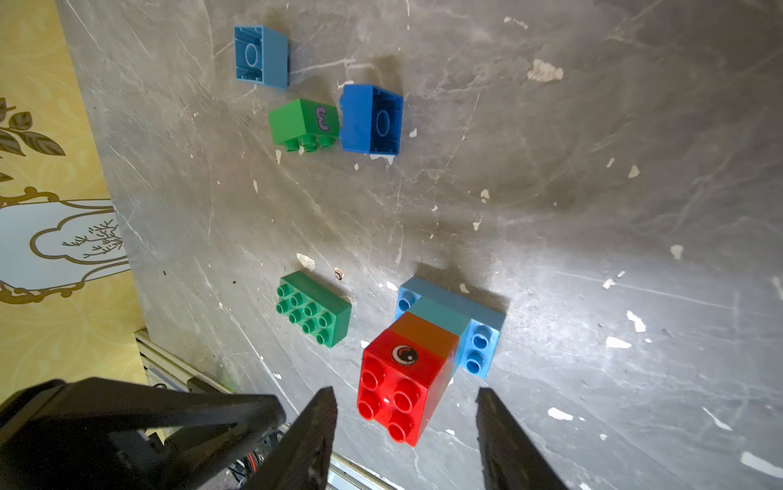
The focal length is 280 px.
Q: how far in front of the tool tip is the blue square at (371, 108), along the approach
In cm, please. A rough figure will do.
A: about 10 centimetres
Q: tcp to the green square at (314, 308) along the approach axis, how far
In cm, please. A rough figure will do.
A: about 11 centimetres
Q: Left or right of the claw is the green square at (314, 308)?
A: left
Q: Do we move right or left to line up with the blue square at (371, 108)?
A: left
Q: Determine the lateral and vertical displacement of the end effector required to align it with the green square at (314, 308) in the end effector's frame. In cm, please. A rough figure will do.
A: left by 7 centimetres, down by 5 centimetres
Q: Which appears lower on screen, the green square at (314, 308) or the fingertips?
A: the fingertips
